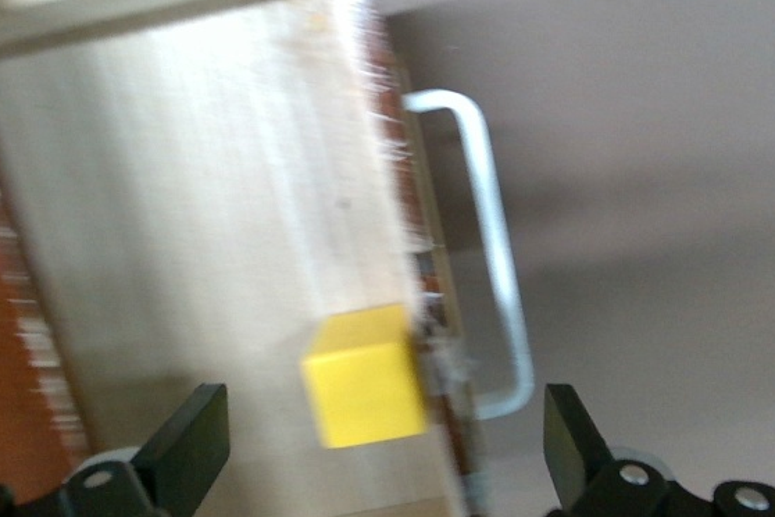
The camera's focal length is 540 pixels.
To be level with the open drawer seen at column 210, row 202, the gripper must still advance 12.3 cm.
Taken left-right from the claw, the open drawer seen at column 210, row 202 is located 10.1 cm to the left.
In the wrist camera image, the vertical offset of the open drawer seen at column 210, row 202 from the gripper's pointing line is 4.7 cm up.
